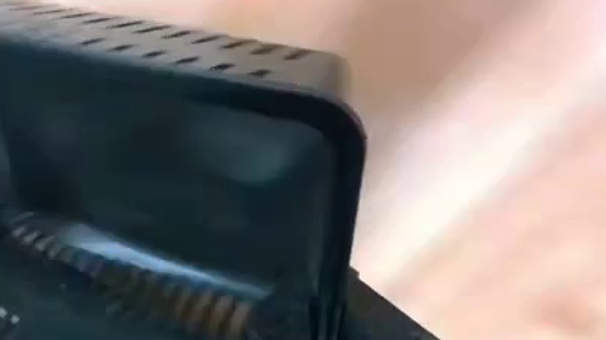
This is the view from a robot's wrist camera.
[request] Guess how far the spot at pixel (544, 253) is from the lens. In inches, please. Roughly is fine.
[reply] Roughly 7 in.
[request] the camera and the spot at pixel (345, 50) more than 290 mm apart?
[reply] nope
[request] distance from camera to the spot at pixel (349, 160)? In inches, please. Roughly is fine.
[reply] Somewhere near 3 in.
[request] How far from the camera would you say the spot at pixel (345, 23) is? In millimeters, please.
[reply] The depth is 143 mm.
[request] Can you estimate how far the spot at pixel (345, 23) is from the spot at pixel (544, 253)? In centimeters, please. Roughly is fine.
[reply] My estimate is 10 cm.
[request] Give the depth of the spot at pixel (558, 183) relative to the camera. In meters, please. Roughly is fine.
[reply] The spot at pixel (558, 183) sits about 0.16 m away.
